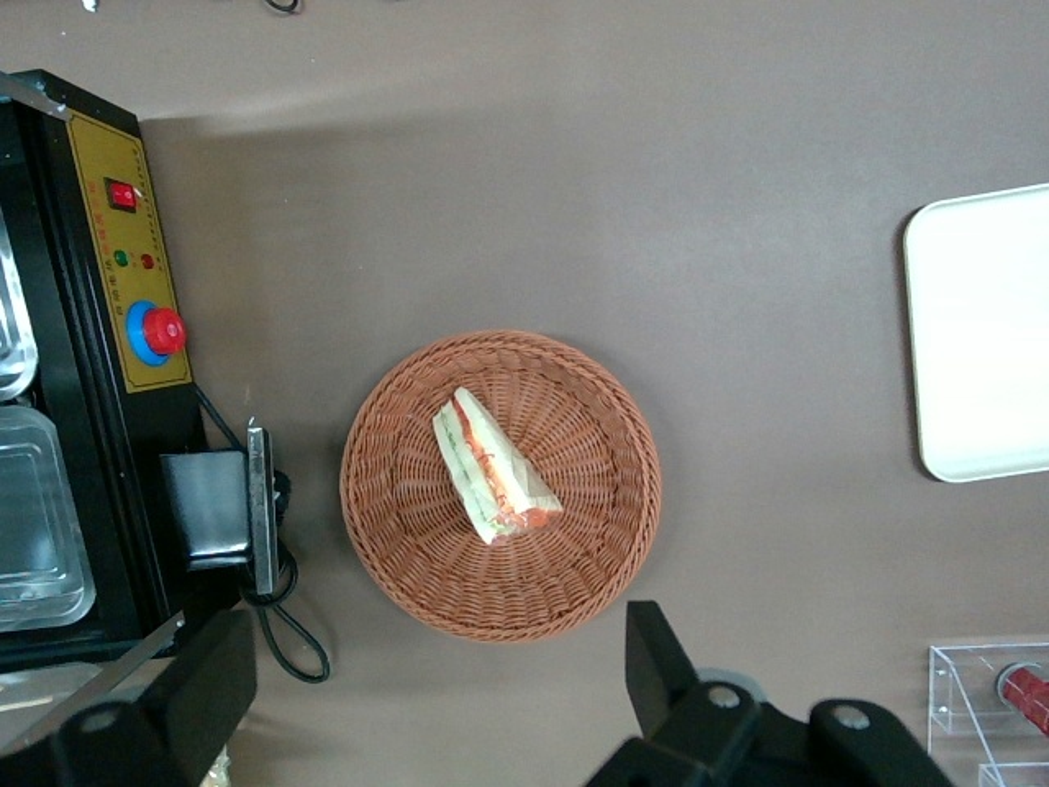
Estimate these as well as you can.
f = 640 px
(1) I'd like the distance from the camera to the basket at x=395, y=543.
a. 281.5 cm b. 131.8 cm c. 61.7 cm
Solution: c.
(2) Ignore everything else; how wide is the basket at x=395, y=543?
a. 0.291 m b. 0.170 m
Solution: a.
